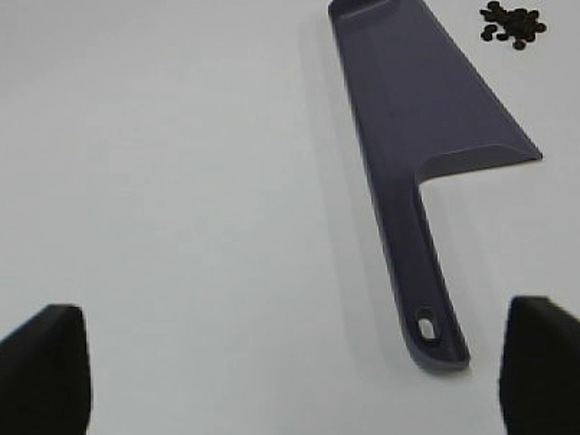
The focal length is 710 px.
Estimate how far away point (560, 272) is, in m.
0.405
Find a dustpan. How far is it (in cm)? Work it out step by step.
Pixel: (416, 124)
Opposite edges: (370, 187), (537, 148)
Apparent size = sqrt((537 - 370)**2 + (187 - 148)**2) = 171 px
True size ~ 11.3 cm
Depth = focal length * true size / apparent size = 710 * 11.3 / 171 = 46.9 cm
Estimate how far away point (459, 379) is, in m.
0.370
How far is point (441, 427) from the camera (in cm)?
35.5
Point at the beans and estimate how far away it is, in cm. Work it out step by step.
Pixel: (514, 25)
Opposite edges: (483, 20), (538, 32)
Apparent size = sqrt((538 - 483)**2 + (32 - 20)**2) = 56 px
True size ~ 4.2 cm
Depth = focal length * true size / apparent size = 710 * 4.2 / 56 = 53.2 cm
